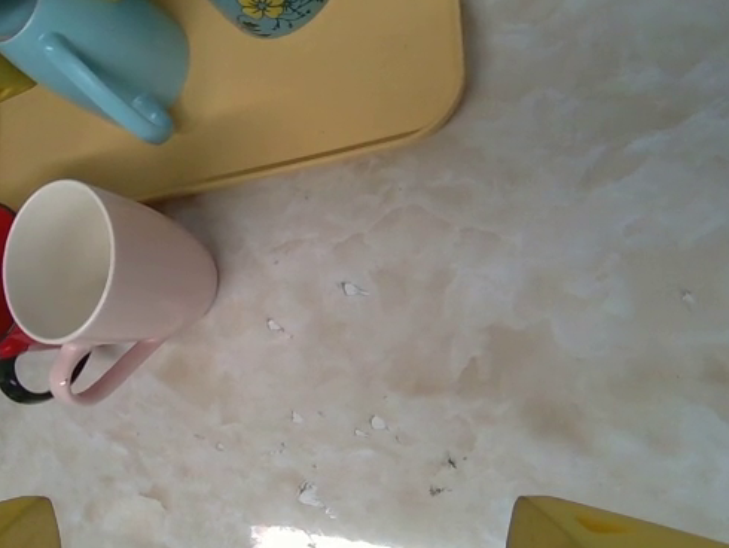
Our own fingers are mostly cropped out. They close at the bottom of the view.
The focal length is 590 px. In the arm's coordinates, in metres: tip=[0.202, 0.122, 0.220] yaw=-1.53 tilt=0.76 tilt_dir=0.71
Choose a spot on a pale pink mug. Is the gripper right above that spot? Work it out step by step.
Pale pink mug: pixel (112, 241)
Spot straight below the gripper: (508, 424)
Offset right in the picture ≈ -0.151 m
Offset up in the picture ≈ 0.084 m
Picture right, in the arm's axes = (cos(yaw), sin(yaw)) = (cos(-1.53), sin(-1.53)) = (0.041, -0.999)
Picture up, in the arm's axes = (-sin(yaw), cos(yaw)) = (0.999, 0.041)
Move = offset right · picture right + offset up · picture up = -0.151 · (0.041, -0.999) + 0.084 · (0.999, 0.041) = (0.078, 0.154) m
Goal = tip + move = (0.202, 0.122) + (0.078, 0.154) = (0.280, 0.276) m
Length of the move = √(0.078² + 0.154²) = 0.173 m
Lined up (within 0.02 m)? 0.173 ≥ 0.02, so no
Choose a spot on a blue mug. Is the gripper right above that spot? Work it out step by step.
Blue mug: pixel (112, 55)
Spot straight below the gripper: (508, 424)
Offset right in the picture ≈ -0.195 m
Offset up in the picture ≈ 0.206 m
Picture right, in the arm's axes = (cos(yaw), sin(yaw)) = (cos(-1.53), sin(-1.53)) = (0.041, -0.999)
Picture up, in the arm's axes = (-sin(yaw), cos(yaw)) = (0.999, 0.041)
Move = offset right · picture right + offset up · picture up = -0.195 · (0.041, -0.999) + 0.206 · (0.999, 0.041) = (0.198, 0.203) m
Goal = tip + move = (0.202, 0.122) + (0.198, 0.203) = (0.400, 0.325) m
Length of the move = √(0.198² + 0.203²) = 0.284 m
Lined up (within 0.02 m)? 0.284 ≥ 0.02, so no
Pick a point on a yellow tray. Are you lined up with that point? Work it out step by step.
Yellow tray: pixel (371, 75)
Spot straight below the gripper: (508, 424)
Offset right in the picture ≈ -0.060 m
Offset up in the picture ≈ 0.187 m
Picture right, in the arm's axes = (cos(yaw), sin(yaw)) = (cos(-1.53), sin(-1.53)) = (0.041, -0.999)
Picture up, in the arm's axes = (-sin(yaw), cos(yaw)) = (0.999, 0.041)
Move = offset right · picture right + offset up · picture up = -0.060 · (0.041, -0.999) + 0.187 · (0.999, 0.041) = (0.184, 0.068) m
Goal = tip + move = (0.202, 0.122) + (0.184, 0.068) = (0.386, 0.190) m
Length of the move = √(0.184² + 0.068²) = 0.196 m
Lined up (within 0.02 m)? 0.196 ≥ 0.02, so no
